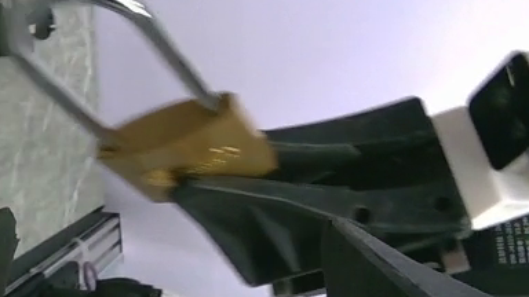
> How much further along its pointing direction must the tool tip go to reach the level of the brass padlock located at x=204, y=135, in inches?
The brass padlock located at x=204, y=135 is 1.8 in ahead.
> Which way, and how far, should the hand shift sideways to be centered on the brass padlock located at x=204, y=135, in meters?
0.011 m to the right, roughly.
